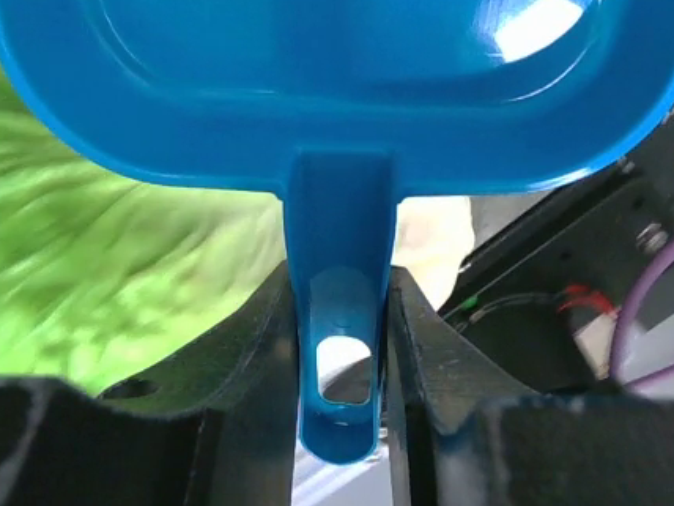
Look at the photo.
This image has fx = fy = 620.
Prompt: What's the distance to point [166, 323] from the camera position?
Response: 6.3 in

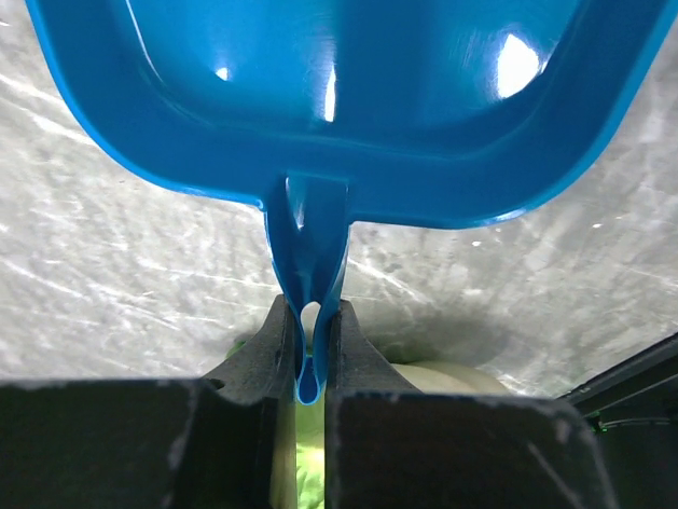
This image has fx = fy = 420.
Prompt: What's the distance to point [512, 286] from the camera position?
Response: 7.6 in

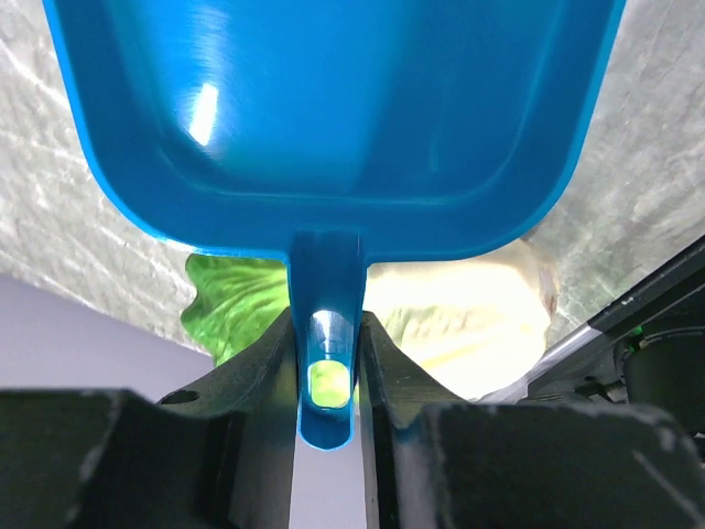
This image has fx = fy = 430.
Prompt: What's the distance to point [310, 72] from the camera position?
Response: 4.5 in

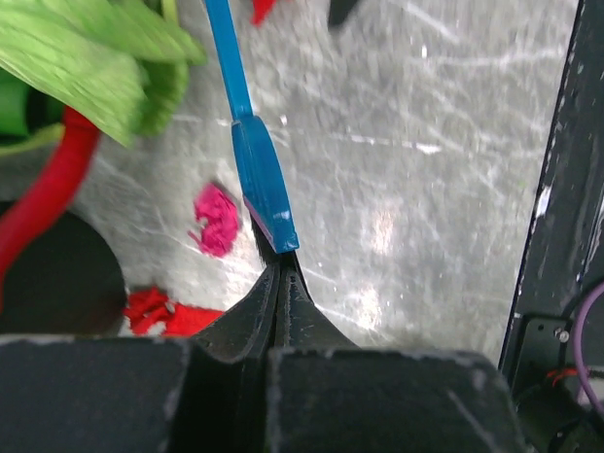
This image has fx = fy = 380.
Prompt: What's the distance to point [14, 193] from the camera position?
Response: 13.9 in

